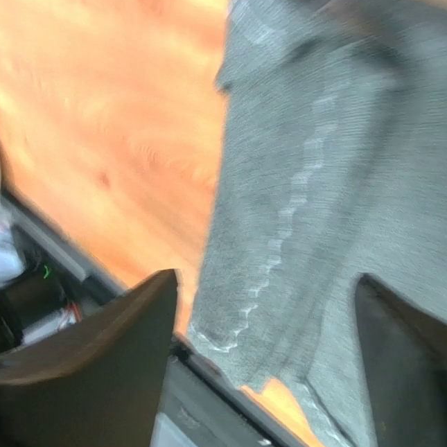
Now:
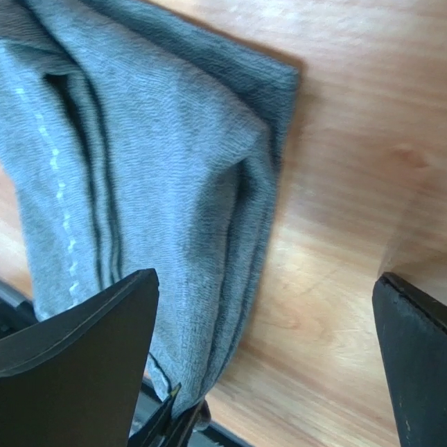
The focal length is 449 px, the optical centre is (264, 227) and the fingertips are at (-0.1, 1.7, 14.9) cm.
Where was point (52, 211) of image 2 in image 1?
[264, 227]
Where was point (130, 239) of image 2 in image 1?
[354, 262]
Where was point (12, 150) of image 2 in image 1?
[249, 162]
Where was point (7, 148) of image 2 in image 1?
[245, 160]
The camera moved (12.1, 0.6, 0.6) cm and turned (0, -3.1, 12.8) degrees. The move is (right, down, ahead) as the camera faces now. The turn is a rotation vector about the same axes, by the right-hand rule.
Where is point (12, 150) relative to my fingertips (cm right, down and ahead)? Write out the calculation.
Same point in image 1: (249, 162)
Lens distortion: small
Without the rotation = (249, 162) rotated by (0, 3.1, -12.8) degrees = (259, 164)
Parallax in x = 259 − 12 = 247 px
Pixels from centre = 259 − 264 = -5 px
Depth = (focal length × move right − pixels from centre × move ahead) / parallax = (449 × 12.1 − (-5) × 0.6) / 247 = (5432.9 − (-3)) / 247 = 5435.9 / 247 = 22.0 cm
Right of the camera ≈ -12.5 cm
Down from the camera ≈ -3.8 cm
From the fingertips = (right, down, depth) − fingertips = (-12.5, -3.8, 22.0) − (-0.1, 1.7, 14.9) = (-12.4, -5.5, 7.1) cm
Between the fingers? no
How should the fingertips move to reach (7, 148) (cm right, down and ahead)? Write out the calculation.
Same point in image 1: (245, 160)
Lens distortion: small
Without the rotation = (245, 160) rotated by (0, 3.1, -12.8) degrees = (255, 163)
Parallax in x = 255 − 7 = 248 px
Pixels from centre = 255 − 264 = -9 px
Depth = (focal length × move right − pixels from centre × move ahead) / parallax = (449 × 12.1 − (-9) × 0.6) / 248 = (5432.9 − (-5.4)) / 248 = 5438.3 / 248 = 21.9 cm
Right of the camera ≈ -12.7 cm
Down from the camera ≈ -3.9 cm
From the fingertips = (right, down, depth) − fingertips = (-12.7, -3.9, 21.9) − (-0.1, 1.7, 14.9) = (-12.6, -5.6, 7.0) cm
Between the fingers? no
